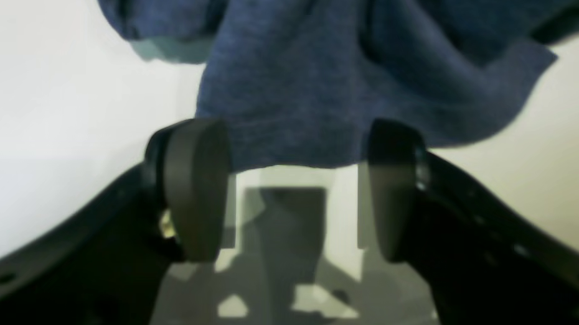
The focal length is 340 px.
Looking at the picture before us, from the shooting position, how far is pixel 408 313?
5.71 inches

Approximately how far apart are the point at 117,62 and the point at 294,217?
0.297 ft

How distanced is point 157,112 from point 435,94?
10.8 cm

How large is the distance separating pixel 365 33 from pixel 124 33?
0.288ft

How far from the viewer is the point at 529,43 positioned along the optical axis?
0.124 m

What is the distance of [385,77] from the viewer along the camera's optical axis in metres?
0.132

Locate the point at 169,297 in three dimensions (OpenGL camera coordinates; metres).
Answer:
(-0.050, -0.056, -0.147)

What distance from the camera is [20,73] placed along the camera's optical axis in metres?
0.137

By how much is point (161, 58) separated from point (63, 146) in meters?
0.053

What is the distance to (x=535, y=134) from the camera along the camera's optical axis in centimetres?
13.4

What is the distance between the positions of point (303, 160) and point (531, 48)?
99mm

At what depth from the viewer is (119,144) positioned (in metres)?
0.139

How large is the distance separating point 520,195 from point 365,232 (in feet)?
0.224

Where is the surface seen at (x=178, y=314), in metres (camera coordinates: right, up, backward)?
(-0.046, -0.064, -0.148)

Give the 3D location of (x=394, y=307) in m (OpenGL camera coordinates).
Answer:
(0.046, -0.063, -0.145)

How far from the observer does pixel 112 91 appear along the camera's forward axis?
0.136 metres

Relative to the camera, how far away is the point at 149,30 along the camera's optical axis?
12.5 cm

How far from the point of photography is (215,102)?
12.4 centimetres
